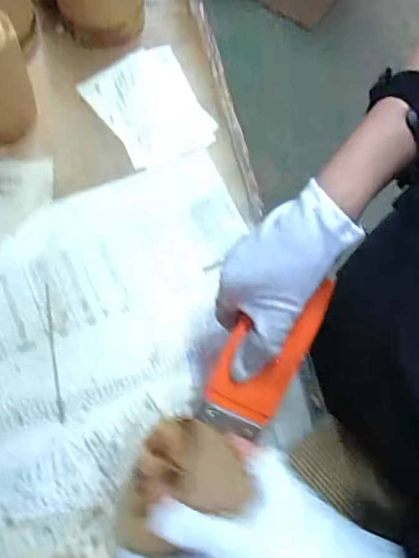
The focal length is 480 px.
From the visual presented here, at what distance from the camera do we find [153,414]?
1.465ft

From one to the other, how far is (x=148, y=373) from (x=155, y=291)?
0.089 meters

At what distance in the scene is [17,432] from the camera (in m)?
0.431

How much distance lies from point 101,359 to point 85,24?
406 millimetres

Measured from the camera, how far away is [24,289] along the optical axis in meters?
0.498

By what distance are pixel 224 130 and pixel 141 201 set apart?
0.131 metres

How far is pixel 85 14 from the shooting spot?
60.5cm

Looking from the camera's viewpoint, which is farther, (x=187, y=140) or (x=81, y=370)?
(x=187, y=140)

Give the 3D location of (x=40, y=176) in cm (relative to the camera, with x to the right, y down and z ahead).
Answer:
(-19.1, -11.1, 56.2)

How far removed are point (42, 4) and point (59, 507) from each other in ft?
2.036

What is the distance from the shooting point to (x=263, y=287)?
1.155 feet

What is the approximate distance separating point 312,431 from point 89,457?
211 millimetres

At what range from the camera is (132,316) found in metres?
0.491

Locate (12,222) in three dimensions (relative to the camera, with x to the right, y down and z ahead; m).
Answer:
(-0.214, -0.056, 0.534)

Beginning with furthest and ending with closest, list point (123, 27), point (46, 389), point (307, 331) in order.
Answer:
point (123, 27) → point (46, 389) → point (307, 331)

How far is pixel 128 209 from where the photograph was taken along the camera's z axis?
552 millimetres

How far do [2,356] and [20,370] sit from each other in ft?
0.075

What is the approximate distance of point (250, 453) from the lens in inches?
13.19

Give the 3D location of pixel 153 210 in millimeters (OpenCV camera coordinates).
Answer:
(-62, -72, 554)

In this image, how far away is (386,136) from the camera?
0.333m

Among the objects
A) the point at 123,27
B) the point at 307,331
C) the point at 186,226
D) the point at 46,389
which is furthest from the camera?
the point at 123,27

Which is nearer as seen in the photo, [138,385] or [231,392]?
[231,392]

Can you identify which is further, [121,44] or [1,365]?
[121,44]
